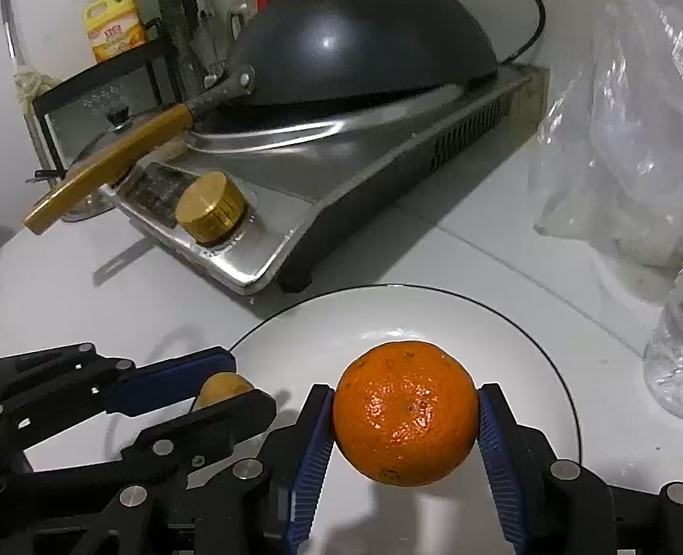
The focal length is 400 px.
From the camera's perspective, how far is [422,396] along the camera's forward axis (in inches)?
3.83

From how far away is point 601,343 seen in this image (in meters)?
0.19

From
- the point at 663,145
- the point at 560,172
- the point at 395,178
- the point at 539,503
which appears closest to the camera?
the point at 539,503

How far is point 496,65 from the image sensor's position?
0.35m

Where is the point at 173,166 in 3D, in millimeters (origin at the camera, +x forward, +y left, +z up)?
(311, 146, 94)

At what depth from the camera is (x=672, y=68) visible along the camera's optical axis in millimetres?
117

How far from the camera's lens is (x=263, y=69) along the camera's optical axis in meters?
0.31

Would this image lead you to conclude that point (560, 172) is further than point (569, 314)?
Yes

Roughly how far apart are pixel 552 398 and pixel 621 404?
58mm

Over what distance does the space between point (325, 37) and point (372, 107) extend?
0.08 metres

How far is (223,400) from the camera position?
0.13m

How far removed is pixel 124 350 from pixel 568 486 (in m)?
0.30

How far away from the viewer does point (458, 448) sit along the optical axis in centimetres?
9.6

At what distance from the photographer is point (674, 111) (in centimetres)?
12.8

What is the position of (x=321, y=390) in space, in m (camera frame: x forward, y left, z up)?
(0.116, 0.006, -0.033)

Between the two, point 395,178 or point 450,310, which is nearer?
point 450,310

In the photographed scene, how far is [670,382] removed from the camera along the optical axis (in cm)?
14.4

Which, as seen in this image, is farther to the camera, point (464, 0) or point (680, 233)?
point (464, 0)

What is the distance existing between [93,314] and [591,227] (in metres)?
0.43

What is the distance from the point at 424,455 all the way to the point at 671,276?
247 mm

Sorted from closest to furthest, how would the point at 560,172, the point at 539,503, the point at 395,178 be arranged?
the point at 539,503, the point at 560,172, the point at 395,178

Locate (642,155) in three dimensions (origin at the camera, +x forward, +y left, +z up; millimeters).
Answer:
(157, -154, 66)

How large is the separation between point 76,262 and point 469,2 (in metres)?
0.58
